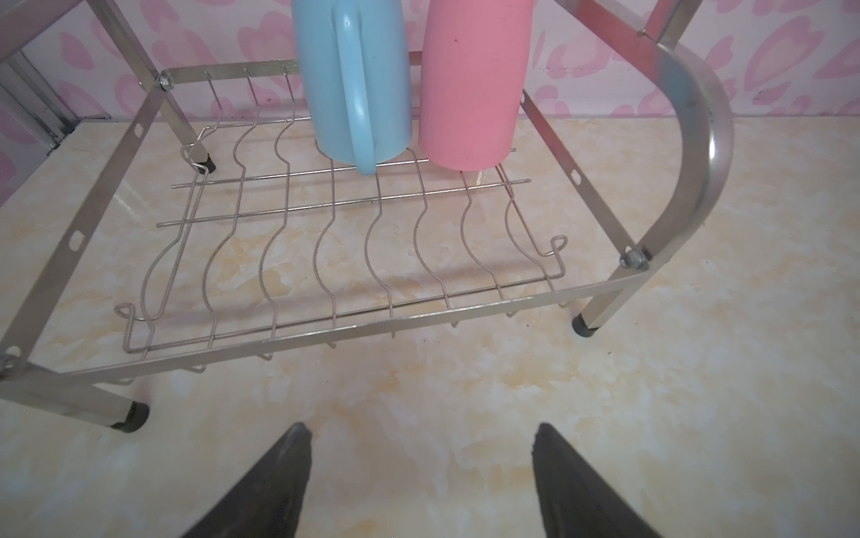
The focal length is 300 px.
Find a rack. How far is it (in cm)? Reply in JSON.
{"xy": [491, 284], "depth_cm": 24.6}
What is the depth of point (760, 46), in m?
0.36
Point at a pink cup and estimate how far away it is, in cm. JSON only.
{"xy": [479, 32], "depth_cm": 17.6}
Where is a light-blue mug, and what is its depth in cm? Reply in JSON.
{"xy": [350, 34], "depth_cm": 16.9}
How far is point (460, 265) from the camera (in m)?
0.26
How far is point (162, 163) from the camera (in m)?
0.32
